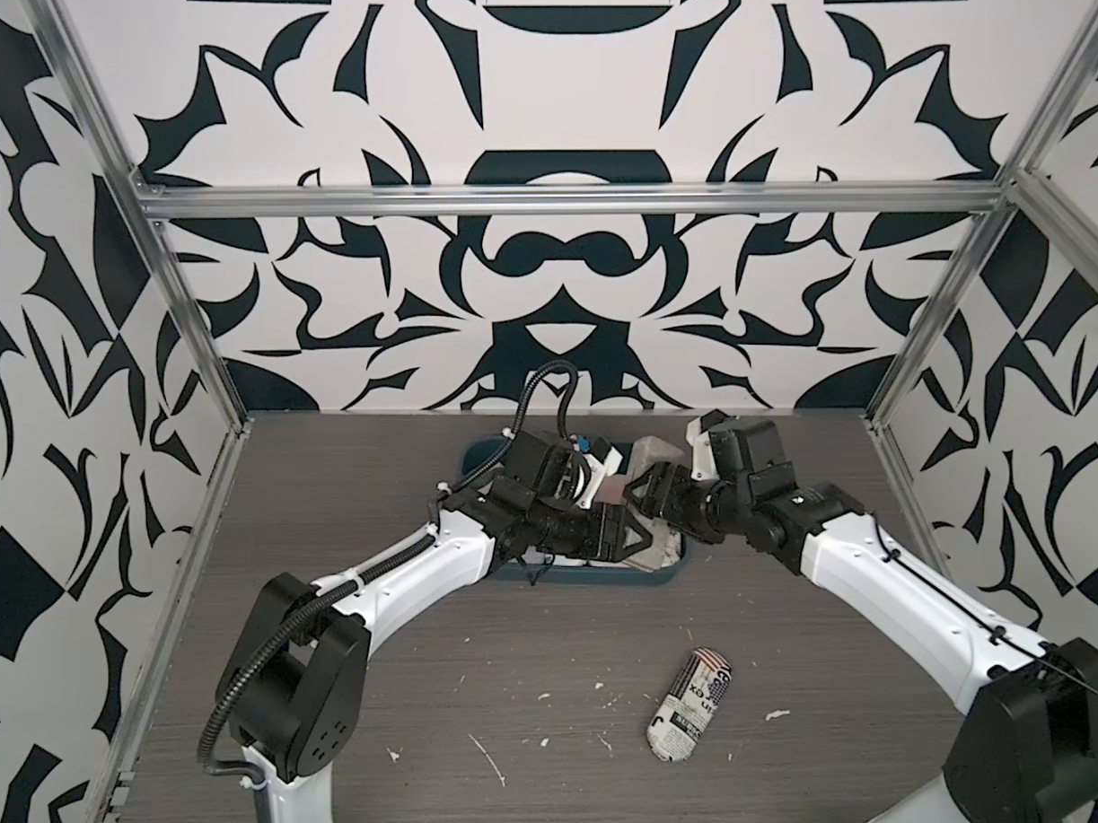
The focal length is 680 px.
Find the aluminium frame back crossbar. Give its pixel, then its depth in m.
(150, 198), 0.929 m
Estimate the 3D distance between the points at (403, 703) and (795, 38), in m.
0.958
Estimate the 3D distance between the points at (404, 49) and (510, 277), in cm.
34.0
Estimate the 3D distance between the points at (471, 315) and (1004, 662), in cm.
87.5
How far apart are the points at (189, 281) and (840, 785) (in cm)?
116.2
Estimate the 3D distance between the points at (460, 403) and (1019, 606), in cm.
92.6
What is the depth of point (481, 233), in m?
1.011
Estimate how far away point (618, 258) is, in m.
1.042
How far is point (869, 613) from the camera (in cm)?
55.7
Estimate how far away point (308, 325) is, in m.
1.126
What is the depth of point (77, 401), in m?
0.847
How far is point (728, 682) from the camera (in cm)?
89.5
